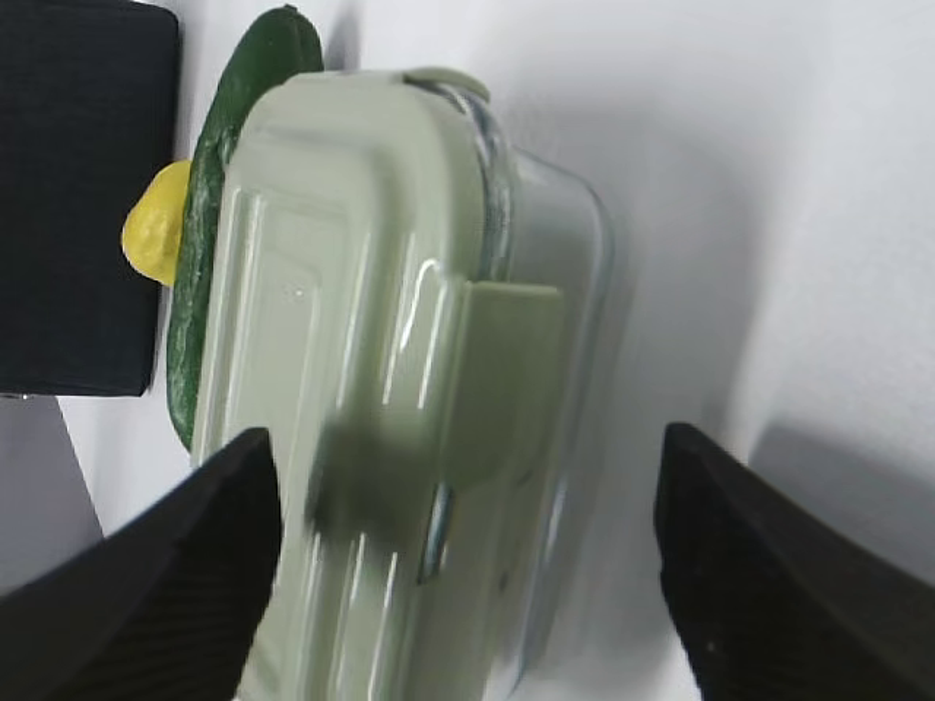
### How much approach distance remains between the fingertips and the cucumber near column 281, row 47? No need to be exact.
Moving straight along its axis, the tool tip reaches the level of the cucumber near column 281, row 47 after 17 cm.

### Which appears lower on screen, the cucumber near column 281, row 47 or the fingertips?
In the image, the fingertips appear lower than the cucumber near column 281, row 47.

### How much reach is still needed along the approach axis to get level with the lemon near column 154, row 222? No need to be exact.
The along-axis distance from the fingertips to the lemon near column 154, row 222 works out to 21 cm.

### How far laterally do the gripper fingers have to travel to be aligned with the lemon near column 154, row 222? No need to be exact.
The side-to-side move that centers the gripper on the lemon near column 154, row 222 is 13 cm to the left.

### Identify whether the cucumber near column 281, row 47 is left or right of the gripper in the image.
Compared with the jaws, the cucumber near column 281, row 47 is off to the left.

